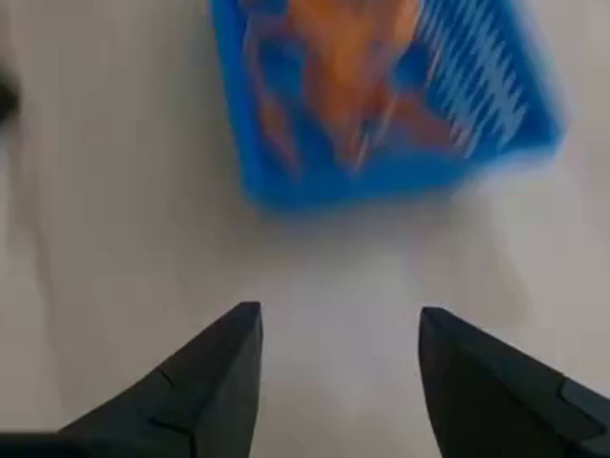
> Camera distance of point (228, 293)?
about 0.216 m
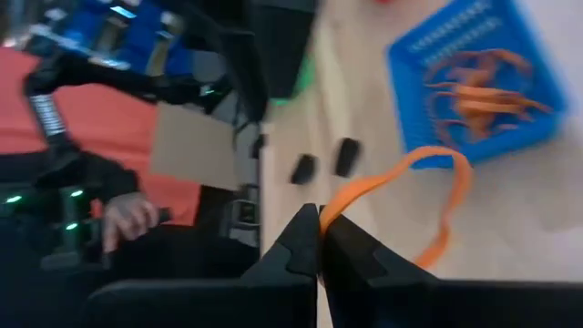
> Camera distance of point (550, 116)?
about 0.193 m
